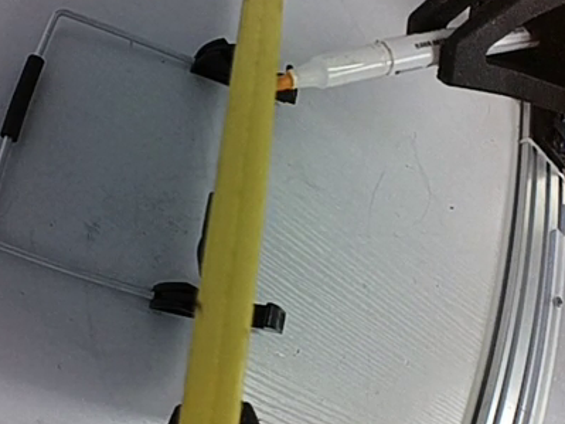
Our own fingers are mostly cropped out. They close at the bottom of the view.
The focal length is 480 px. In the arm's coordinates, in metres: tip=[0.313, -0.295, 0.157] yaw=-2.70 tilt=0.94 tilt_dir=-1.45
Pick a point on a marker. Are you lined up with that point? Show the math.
Marker: at (364, 61)
Going straight down, the gripper lands at: (96, 394)
Gap right in the picture ~ 0.030 m
Gap up in the picture ~ 0.083 m
Picture right, in the arm's axes = (cos(yaw), sin(yaw)) = (cos(-2.70), sin(-2.70)) = (-0.904, -0.427)
Picture up, in the arm's axes = (-sin(yaw), cos(yaw)) = (0.427, -0.904)
Move = gap right * picture right + gap up * picture up = 0.030 * (-0.904, -0.427) + 0.083 * (0.427, -0.904) = (0.008, -0.088) m
Goal = tip + move = (0.313, -0.295) + (0.008, -0.088) = (0.321, -0.383) m
Length of the move = sqrt(0.008**2 + (-0.088)**2) = 0.088 m
Lined up (within 0.02 m)? 0.088 >= 0.02, so no
